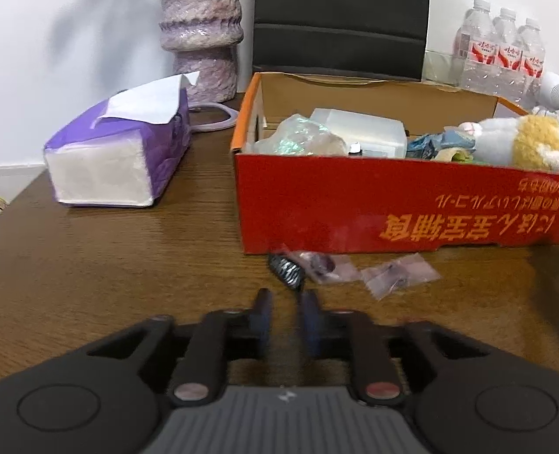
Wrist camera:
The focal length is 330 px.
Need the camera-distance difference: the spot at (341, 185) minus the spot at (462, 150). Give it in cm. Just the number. -6
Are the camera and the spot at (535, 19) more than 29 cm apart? Yep.
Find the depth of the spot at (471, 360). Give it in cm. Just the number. 6
